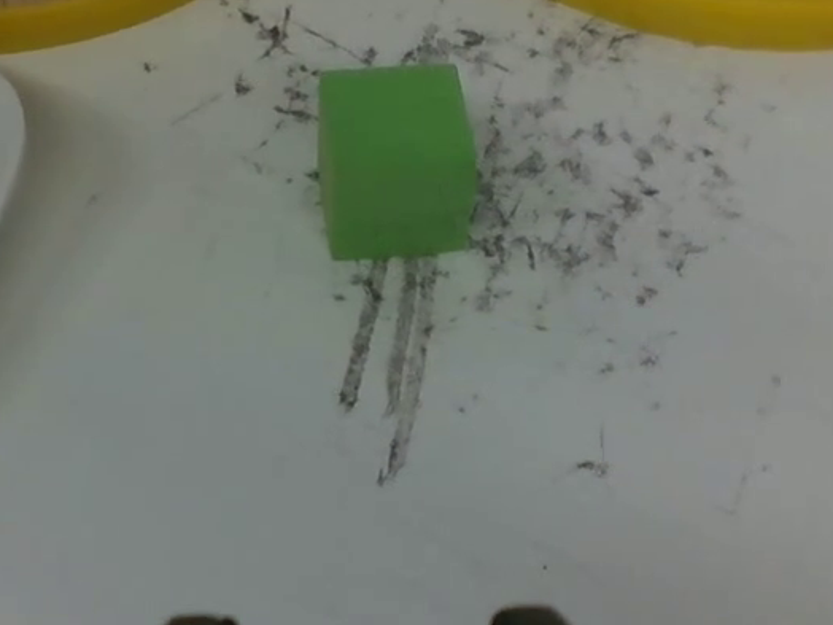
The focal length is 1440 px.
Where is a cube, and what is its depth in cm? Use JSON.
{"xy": [395, 120], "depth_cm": 34.6}
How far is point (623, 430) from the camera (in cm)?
33.6
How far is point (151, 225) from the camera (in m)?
0.37
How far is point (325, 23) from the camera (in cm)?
41.6
